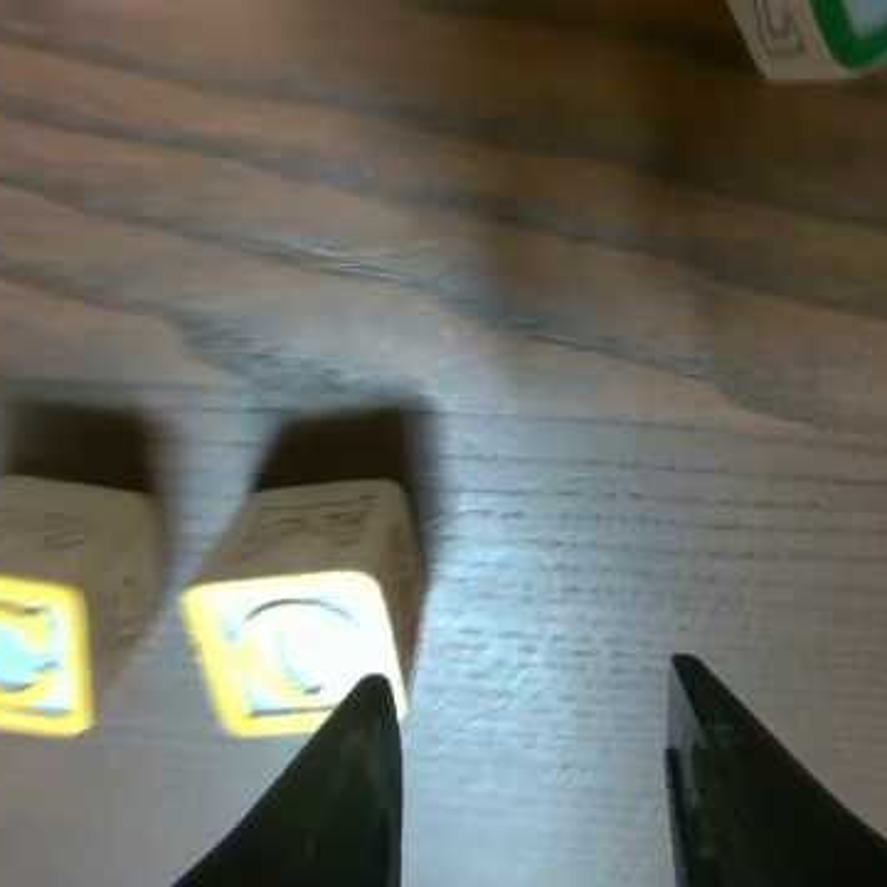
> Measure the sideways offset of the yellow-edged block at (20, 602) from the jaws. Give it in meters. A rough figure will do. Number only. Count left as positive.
+0.07
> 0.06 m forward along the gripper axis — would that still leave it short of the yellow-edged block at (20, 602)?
no
